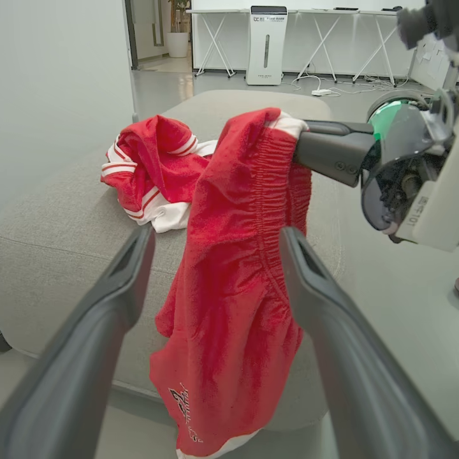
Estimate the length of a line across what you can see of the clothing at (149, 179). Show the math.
Actual size ≈ 13.6 cm
Edges: (135, 220), (171, 119)
Size in pixels = √((171 - 135)² + (220 - 119)²) = 107 px
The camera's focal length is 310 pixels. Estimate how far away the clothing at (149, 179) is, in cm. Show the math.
Depth = focal length · actual size / size in pixels = 310 · 13.6 / 107 = 39.4 cm
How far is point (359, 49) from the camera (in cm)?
321.2
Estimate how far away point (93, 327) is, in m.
0.07
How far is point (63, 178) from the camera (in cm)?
52.4
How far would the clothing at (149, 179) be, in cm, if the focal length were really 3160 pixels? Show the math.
Depth = focal length · actual size / size in pixels = 3160 · 13.6 / 107 = 401.6 cm
